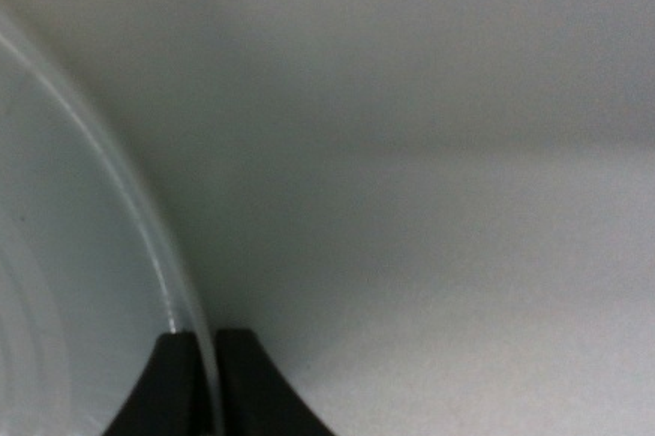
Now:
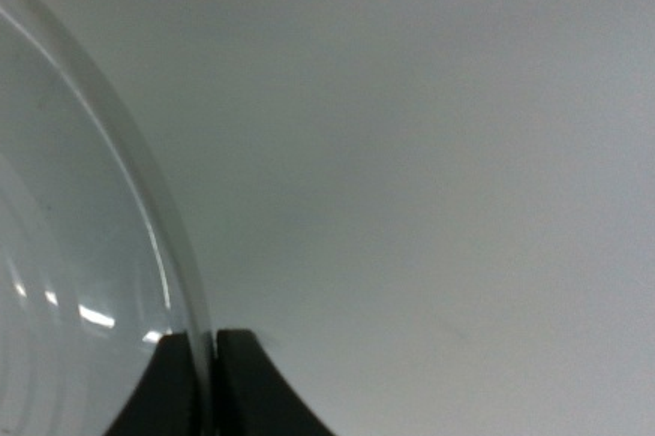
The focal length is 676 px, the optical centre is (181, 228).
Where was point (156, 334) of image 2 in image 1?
moved
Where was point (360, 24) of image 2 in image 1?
out of view
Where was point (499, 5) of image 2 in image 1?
out of view
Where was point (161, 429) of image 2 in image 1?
on the gripper
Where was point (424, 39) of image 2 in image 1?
out of view
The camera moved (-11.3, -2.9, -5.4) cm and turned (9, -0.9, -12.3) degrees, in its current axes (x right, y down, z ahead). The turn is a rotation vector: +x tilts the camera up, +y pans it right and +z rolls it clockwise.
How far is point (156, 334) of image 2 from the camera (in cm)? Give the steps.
Same point in image 1: it moved, so can't triangulate
Depth by eye ≈ 12.1 cm
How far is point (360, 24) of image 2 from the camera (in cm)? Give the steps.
Same point in image 1: out of view, so can't triangulate
Depth by eye ≈ 19.0 cm
